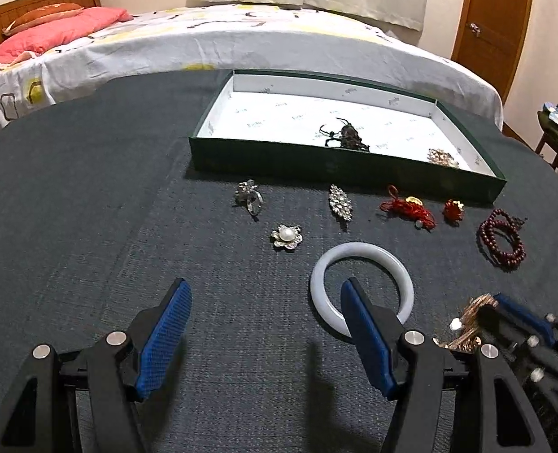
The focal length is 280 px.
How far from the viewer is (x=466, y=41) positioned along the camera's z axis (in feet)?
4.849

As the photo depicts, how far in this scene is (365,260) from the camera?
18.8 centimetres

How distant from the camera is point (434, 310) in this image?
0.162m

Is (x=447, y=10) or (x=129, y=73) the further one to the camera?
(x=447, y=10)

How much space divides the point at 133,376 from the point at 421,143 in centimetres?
37.3

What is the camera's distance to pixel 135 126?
0.967 feet

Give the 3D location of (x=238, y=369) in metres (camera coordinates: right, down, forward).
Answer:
(-0.021, 0.076, 0.132)

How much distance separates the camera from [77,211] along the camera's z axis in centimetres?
19.4

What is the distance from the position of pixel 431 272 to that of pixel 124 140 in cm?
33.2

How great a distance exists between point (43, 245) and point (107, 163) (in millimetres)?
111

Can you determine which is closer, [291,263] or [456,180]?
[291,263]

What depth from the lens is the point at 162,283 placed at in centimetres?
16.2

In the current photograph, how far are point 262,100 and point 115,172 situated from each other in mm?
222

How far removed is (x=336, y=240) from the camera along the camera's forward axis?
19.8cm

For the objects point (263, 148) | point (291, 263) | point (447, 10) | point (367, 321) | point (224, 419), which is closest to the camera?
point (367, 321)

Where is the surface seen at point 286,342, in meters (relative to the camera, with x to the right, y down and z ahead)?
(0.005, 0.065, 0.145)

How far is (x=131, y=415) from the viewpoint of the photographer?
4.6 centimetres

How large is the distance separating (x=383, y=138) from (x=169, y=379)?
12.76 inches

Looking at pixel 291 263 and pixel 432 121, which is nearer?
pixel 291 263

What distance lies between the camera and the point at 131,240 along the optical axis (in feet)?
0.592

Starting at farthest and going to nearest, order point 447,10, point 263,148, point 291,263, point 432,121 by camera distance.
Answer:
point 447,10, point 432,121, point 263,148, point 291,263

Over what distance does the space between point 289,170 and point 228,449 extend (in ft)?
0.683

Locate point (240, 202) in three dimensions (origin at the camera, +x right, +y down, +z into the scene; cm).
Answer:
(-3.1, -1.9, 21.7)
